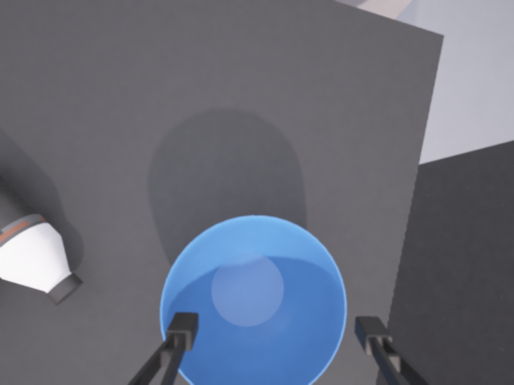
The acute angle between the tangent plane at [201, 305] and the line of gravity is 49°.
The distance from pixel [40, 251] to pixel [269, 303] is 232 mm.
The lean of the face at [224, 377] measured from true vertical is 16°.
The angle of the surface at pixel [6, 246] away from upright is 85°.
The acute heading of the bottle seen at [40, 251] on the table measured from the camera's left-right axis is 46°.
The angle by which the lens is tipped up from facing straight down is 8°.
